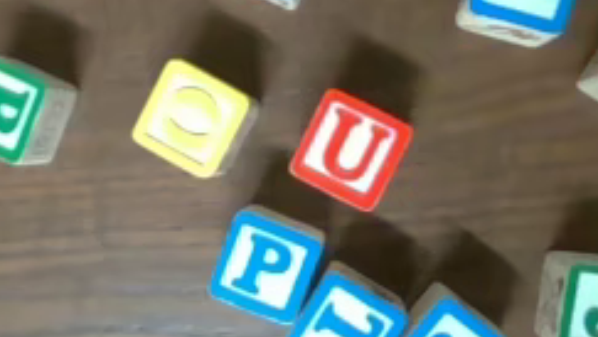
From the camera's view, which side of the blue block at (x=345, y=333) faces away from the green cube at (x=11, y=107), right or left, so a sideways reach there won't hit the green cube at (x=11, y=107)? right
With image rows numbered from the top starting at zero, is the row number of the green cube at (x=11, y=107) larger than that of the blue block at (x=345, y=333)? no
